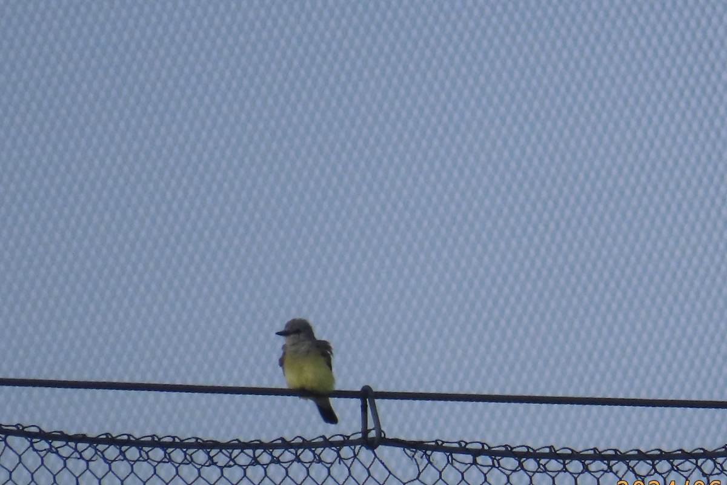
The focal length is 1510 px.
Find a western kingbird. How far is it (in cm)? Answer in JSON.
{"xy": [308, 364], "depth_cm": 248.1}
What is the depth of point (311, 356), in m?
2.491
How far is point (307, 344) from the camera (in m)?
2.518
